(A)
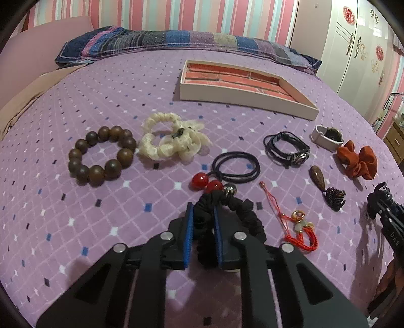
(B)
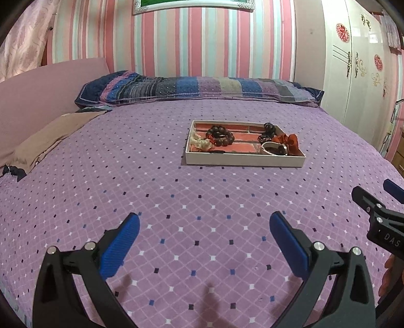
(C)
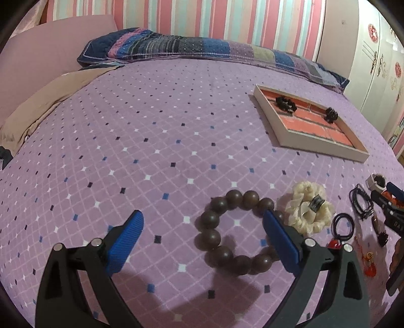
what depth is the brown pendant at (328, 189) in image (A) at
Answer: 15.2 centimetres
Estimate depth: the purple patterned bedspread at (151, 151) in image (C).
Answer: 22.2 centimetres
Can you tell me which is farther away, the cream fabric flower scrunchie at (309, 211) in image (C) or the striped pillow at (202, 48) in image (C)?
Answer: The striped pillow
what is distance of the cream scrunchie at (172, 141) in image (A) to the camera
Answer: 15.7 centimetres
